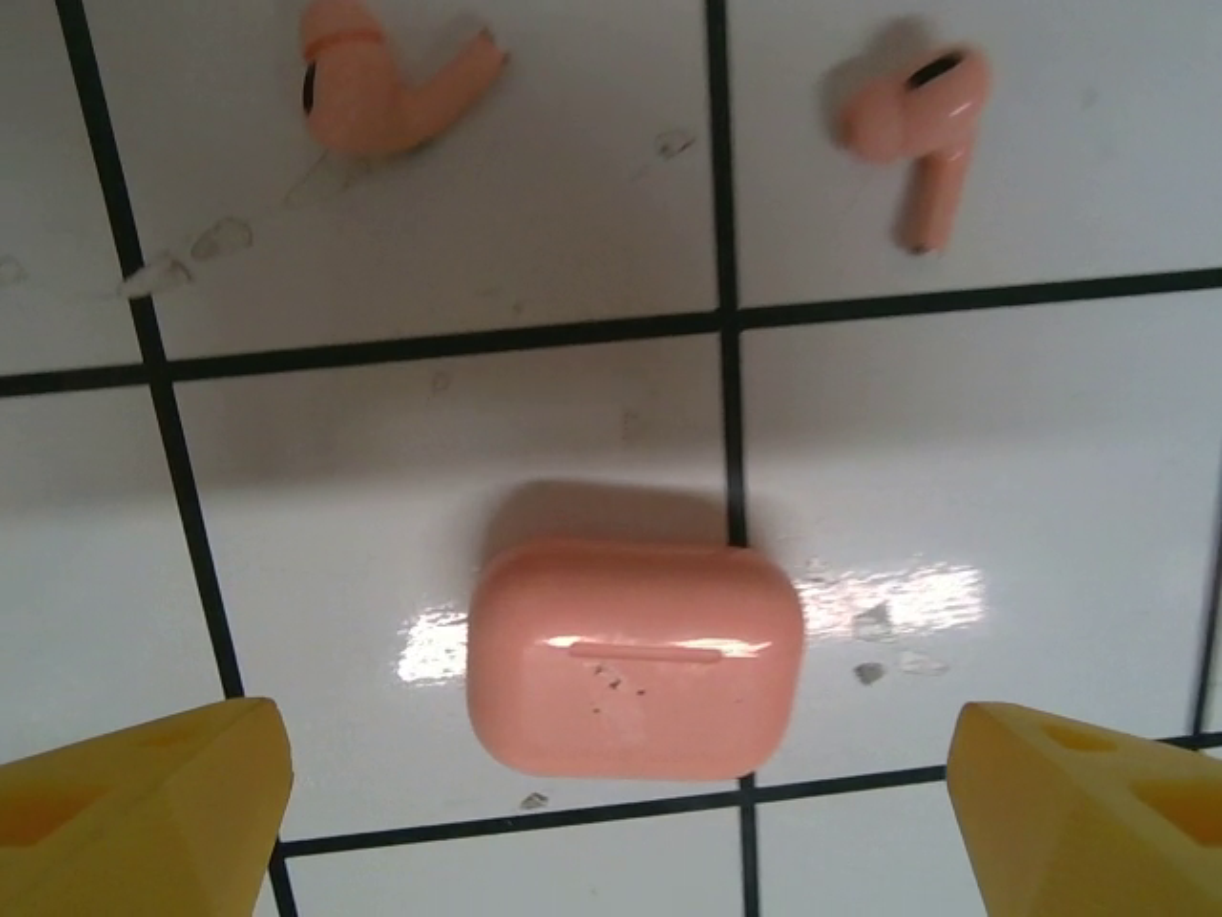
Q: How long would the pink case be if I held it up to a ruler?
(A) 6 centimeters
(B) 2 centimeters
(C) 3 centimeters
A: (A)
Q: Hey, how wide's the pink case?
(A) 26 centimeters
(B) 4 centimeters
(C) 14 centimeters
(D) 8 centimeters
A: (B)
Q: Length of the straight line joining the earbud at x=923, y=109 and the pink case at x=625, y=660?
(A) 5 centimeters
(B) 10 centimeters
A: (B)
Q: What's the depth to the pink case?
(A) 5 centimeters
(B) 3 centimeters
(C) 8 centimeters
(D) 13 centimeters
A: (D)
